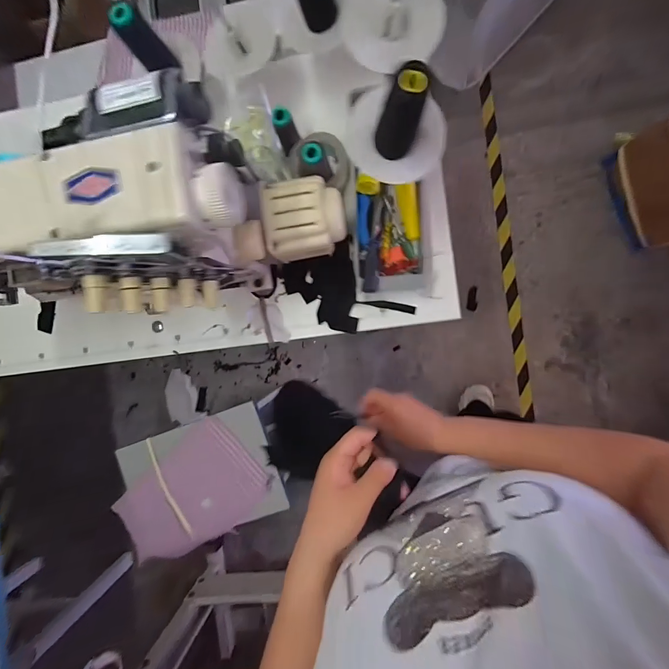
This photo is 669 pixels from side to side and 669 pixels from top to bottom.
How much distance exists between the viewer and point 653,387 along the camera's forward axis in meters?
1.272

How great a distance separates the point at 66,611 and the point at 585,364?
2.039 metres

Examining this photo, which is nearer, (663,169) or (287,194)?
(287,194)

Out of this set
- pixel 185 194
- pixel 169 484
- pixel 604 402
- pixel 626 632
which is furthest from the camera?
pixel 604 402

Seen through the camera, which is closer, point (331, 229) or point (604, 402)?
point (331, 229)

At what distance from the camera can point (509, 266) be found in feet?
4.641

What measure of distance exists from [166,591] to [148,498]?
72.5 centimetres

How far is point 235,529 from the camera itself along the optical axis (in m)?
0.998

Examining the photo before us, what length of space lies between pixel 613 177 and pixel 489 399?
938mm

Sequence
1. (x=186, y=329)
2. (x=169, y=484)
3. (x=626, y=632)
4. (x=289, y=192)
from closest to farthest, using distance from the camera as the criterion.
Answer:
(x=626, y=632) → (x=289, y=192) → (x=186, y=329) → (x=169, y=484)

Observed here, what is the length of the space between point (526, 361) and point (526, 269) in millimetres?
366

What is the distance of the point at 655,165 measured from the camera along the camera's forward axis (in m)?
1.158

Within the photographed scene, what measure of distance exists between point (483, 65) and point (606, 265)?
90.7cm

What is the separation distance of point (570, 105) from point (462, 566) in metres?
1.749

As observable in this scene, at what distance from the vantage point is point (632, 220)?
1.296m

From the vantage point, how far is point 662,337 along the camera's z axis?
4.191 feet

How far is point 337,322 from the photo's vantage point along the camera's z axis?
64.4cm

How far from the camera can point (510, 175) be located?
1.419 metres

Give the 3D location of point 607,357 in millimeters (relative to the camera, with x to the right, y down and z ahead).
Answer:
(1051, 88, 1383)

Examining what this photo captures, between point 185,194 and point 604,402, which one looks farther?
point 604,402

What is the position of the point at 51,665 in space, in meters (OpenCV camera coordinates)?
(-0.870, 1.015, 1.084)

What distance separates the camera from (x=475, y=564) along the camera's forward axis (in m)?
0.258

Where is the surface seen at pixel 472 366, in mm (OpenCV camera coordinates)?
(536, 122, 1386)
